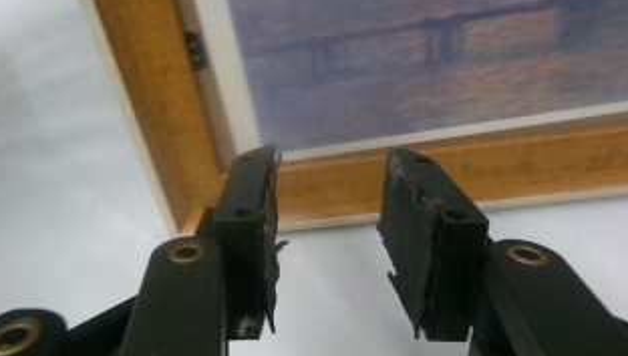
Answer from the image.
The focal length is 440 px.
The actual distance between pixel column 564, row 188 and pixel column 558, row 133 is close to 0.023 metres.
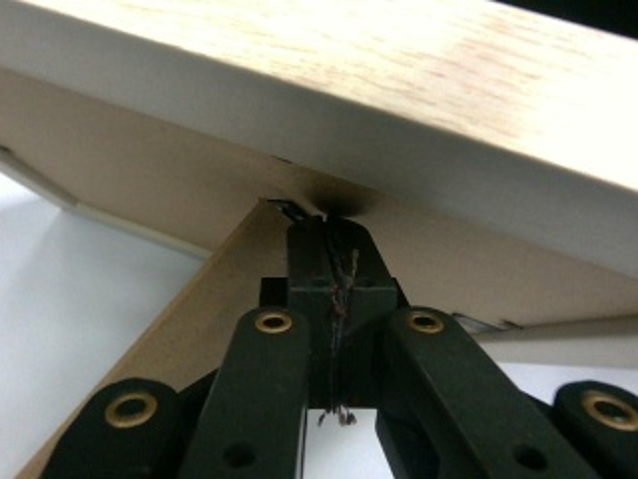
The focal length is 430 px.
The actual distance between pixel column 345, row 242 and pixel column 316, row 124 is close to 0.040 metres.
